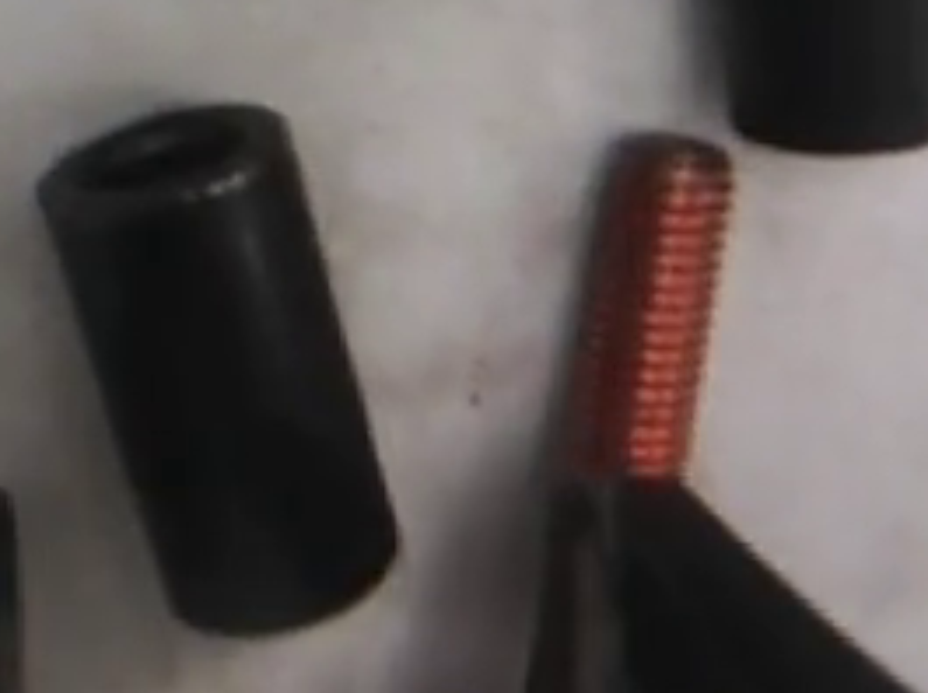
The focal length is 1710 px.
Judging by the image, how wide do you think the loose black sleeve is? Tell me briefly.
0.7 in
Could you tell me how long the loose black sleeve is in the real world? Answer in a sentence.
It measures roughly 1.5 in.
Tell me how far into the scene the copper-coloured bolt sits, measured from the camera. Answer in a sentence.
The depth is 5.2 in.
Next, the distance between the loose black sleeve located at column 222, row 365 and the copper-coloured bolt located at column 649, row 320. Tell me briefly.
About 1.4 in apart.
